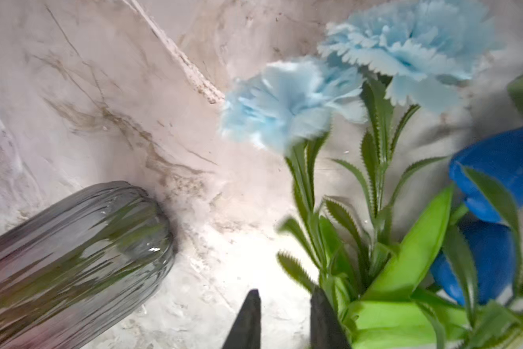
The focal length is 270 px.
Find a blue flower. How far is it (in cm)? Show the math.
Position in the image: (279, 108)
Endpoints: (222, 130), (359, 74)
Size in pixels = √((359 - 222)² + (130 - 74)²) = 148 px
Actual size ≈ 6.8 cm
Distance = focal length · actual size / size in pixels = 270 · 6.8 / 148 = 12.4 cm
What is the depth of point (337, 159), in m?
0.16
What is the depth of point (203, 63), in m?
0.19
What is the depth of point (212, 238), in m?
0.23
